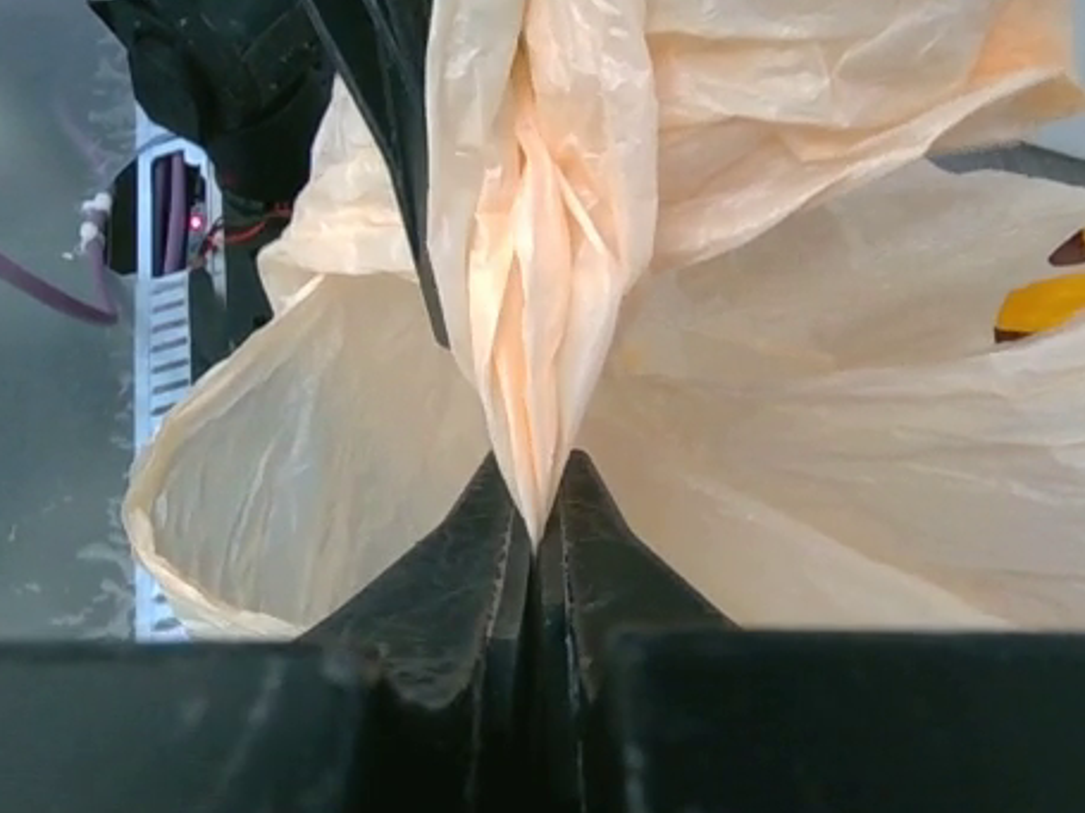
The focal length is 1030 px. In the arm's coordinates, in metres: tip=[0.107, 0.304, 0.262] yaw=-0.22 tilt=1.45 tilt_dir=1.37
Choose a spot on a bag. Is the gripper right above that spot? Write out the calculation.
Bag: pixel (876, 394)
Going straight down, the gripper lands at: (535, 465)
Error right in the image: about 0.048 m
Error up in the image: about 0.004 m
Image right, in the arm's axes = (cos(yaw), sin(yaw)) = (cos(-0.22), sin(-0.22)) = (0.976, -0.218)
Image up, in the arm's axes = (-sin(yaw), cos(yaw)) = (0.218, 0.976)
Move = error right * image right + error up * image up = 0.048 * (0.976, -0.218) + 0.004 * (0.218, 0.976) = (0.048, -0.007) m
New position = tip + move = (0.107, 0.304) + (0.048, -0.007) = (0.155, 0.297) m
Length of the move = sqrt(0.048^2 + (-0.007)^2) = 0.049 m
Lined up (within 0.02 m)? 0.049 >= 0.02, so no
